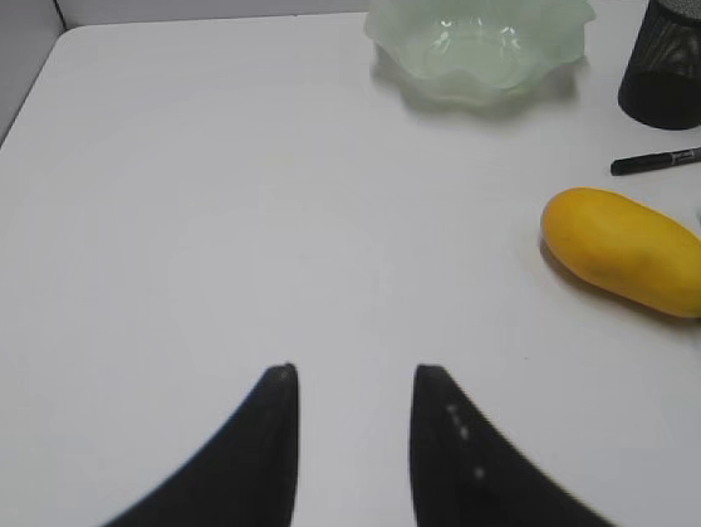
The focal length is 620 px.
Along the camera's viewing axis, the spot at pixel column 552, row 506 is 7 centimetres out.
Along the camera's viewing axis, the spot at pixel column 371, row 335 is 41 centimetres out.
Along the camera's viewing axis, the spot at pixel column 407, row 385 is 38 centimetres out.
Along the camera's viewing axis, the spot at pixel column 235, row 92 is 59 centimetres out.
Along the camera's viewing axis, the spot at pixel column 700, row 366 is 39 centimetres out.
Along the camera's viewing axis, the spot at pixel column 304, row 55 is 63 centimetres out.
